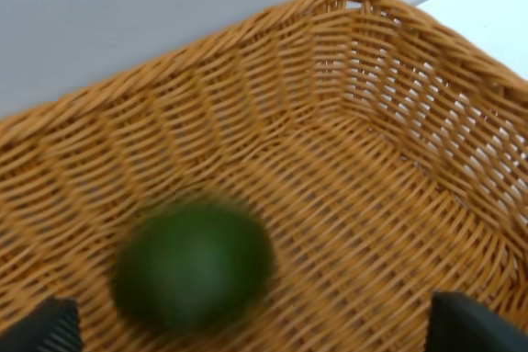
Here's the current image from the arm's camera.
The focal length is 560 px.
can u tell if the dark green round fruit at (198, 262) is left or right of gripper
left
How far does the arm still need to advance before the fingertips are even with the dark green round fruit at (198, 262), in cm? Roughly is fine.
7
